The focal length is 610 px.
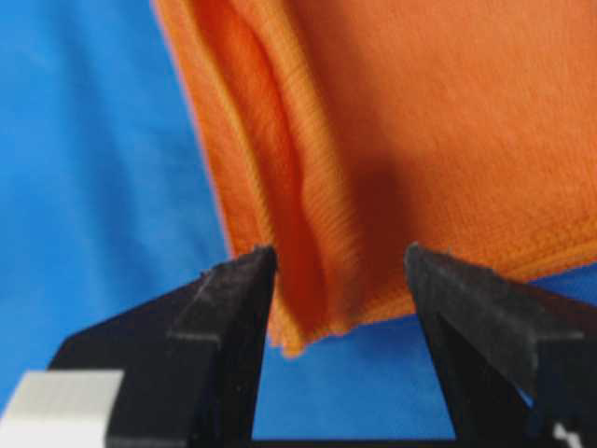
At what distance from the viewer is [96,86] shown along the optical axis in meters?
0.228

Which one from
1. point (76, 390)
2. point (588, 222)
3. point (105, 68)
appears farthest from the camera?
point (105, 68)

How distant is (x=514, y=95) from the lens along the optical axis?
19.0 centimetres

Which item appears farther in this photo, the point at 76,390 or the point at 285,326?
the point at 285,326

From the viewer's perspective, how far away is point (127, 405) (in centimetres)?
7.4

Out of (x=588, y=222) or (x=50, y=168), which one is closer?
(x=588, y=222)

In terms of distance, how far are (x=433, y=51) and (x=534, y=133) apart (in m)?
0.042

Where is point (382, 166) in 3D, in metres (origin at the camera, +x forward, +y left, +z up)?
(0.197, -0.029, 0.021)

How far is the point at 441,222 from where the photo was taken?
7.53 inches

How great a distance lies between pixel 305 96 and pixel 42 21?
0.117 m

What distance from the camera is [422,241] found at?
19.2 cm

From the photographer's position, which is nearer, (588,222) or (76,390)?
(76,390)

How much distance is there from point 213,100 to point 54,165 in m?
0.069

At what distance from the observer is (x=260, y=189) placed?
193 mm

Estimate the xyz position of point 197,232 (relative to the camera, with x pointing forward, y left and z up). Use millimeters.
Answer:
(212, 34, 0)

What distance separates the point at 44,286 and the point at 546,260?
173 millimetres

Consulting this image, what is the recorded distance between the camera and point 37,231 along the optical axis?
227 millimetres

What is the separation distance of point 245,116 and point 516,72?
0.286ft

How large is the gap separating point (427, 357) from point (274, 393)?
5.1cm

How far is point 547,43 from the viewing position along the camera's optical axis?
0.616 ft

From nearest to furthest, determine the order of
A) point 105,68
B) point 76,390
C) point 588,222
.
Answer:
point 76,390 → point 588,222 → point 105,68

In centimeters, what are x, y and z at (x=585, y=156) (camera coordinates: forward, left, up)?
(17.9, -8.6, 2.3)

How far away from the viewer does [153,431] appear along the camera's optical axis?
2.77 inches
